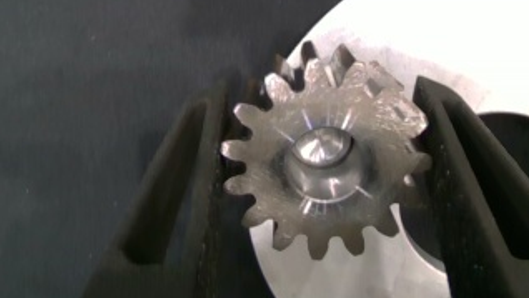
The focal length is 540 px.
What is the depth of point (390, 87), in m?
0.099
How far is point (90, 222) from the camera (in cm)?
17.3
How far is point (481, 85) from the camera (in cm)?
14.3
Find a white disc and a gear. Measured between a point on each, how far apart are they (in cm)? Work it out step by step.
White disc: at (503, 19), depth ≈ 13.8 cm
Gear: at (333, 160), depth ≈ 10.8 cm
Difference across the image ≈ 5.8 cm
Depth difference = 13.8 - 10.8 = 3.0 cm
Total distance = sqrt(difference across the image^2 + depth difference^2) = sqrt(5.8^2 + 3.0^2) = 6.5 cm
